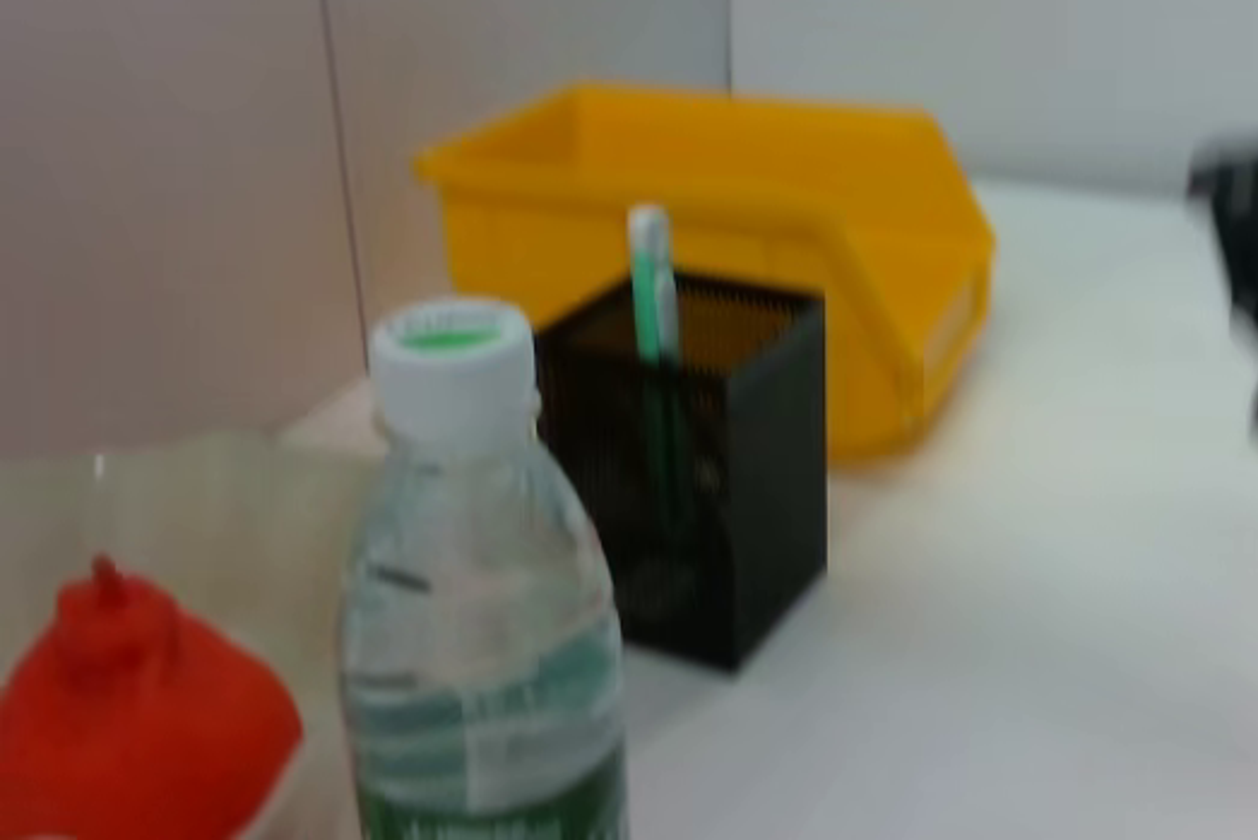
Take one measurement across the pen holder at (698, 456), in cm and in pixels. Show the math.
Real span ~ 13.0 cm
Edges: (680, 273), (680, 658)
Span in the image = 658 - 273 = 385 px
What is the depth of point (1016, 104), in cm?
95.6
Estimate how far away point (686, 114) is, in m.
0.693
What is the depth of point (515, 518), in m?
0.292
